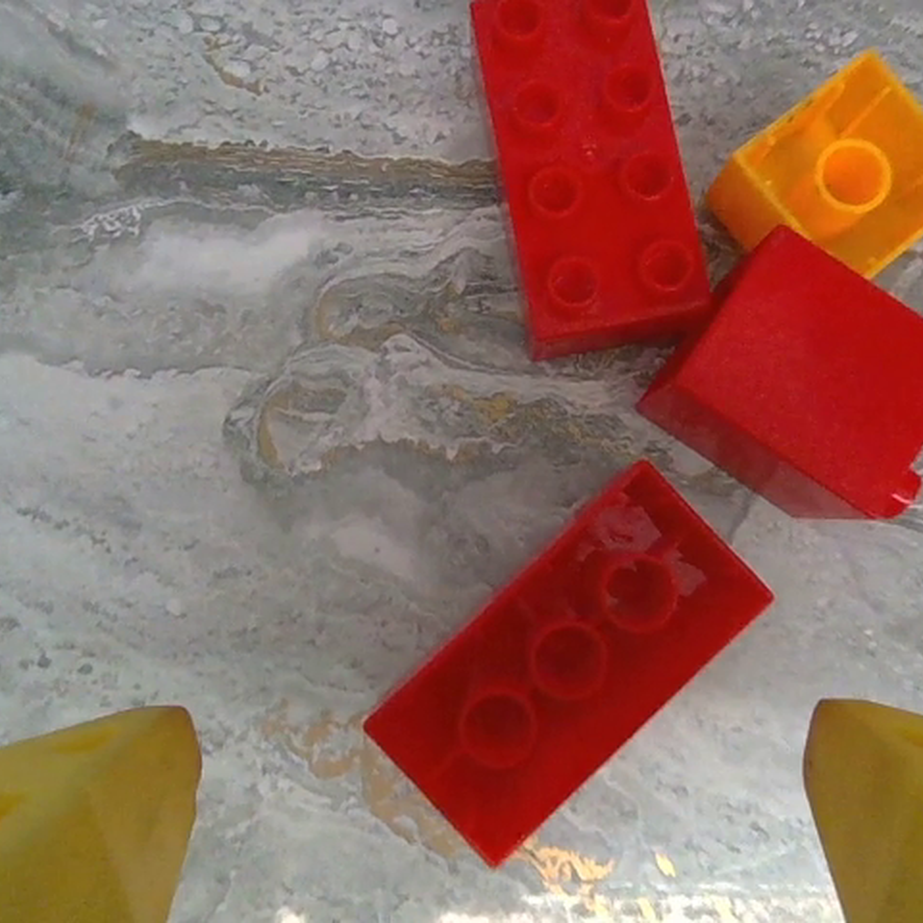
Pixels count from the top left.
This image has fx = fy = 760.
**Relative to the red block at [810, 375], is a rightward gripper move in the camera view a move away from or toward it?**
toward

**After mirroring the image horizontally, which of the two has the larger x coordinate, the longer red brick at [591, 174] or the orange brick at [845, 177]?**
the longer red brick

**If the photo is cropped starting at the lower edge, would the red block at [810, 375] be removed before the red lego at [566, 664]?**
no

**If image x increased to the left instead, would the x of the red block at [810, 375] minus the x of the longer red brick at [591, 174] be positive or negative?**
negative

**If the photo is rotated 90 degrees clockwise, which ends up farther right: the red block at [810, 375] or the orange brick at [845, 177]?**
the orange brick

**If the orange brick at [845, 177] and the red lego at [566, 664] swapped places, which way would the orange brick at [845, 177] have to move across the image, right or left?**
left

